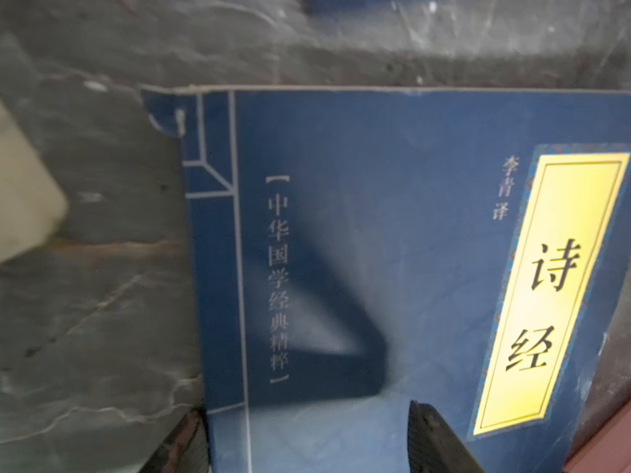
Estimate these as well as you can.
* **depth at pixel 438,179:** 88 mm
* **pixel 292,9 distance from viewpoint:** 70 mm
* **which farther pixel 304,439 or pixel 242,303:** pixel 304,439
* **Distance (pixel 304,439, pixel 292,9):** 102 mm
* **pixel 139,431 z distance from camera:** 89 mm
